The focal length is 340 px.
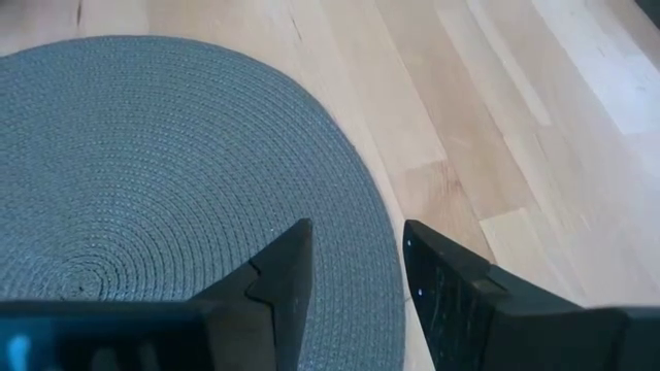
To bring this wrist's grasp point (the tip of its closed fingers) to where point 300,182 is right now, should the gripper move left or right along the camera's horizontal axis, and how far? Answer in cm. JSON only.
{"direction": "left", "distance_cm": 3.0}

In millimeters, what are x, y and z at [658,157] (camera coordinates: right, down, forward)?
(244, -21, 246)

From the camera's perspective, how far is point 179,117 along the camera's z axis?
0.228 m

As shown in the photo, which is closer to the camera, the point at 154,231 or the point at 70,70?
the point at 154,231

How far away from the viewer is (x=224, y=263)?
19.5 cm

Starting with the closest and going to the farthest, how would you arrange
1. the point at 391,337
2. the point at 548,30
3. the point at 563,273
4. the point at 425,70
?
the point at 391,337, the point at 563,273, the point at 425,70, the point at 548,30

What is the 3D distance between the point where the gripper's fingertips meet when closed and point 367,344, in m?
0.104

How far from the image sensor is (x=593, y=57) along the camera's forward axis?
0.277m

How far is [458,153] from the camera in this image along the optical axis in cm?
23.5

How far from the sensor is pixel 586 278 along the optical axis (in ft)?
0.685

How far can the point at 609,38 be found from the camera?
0.287 meters

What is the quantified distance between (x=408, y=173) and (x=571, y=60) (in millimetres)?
184

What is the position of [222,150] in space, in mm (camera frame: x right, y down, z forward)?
(-73, -23, 221)

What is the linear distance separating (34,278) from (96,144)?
0.283 ft

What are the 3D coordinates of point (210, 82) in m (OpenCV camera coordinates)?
(-0.087, -0.075, 0.240)

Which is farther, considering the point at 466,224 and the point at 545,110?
the point at 545,110

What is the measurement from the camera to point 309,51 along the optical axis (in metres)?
0.259

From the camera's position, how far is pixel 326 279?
0.644 feet

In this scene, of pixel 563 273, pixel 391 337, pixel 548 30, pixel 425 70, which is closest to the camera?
pixel 391 337

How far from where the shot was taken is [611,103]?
26.1 centimetres

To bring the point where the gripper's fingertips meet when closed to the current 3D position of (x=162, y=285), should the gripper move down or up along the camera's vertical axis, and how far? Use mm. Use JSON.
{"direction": "down", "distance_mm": 39}

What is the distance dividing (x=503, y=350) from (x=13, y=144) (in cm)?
28.7

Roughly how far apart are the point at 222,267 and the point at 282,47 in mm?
169

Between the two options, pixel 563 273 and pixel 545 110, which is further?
pixel 545 110

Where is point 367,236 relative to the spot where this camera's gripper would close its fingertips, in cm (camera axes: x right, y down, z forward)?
(1.2, 1.3, 9.8)

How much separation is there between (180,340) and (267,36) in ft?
0.869

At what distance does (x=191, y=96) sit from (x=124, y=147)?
0.056 metres
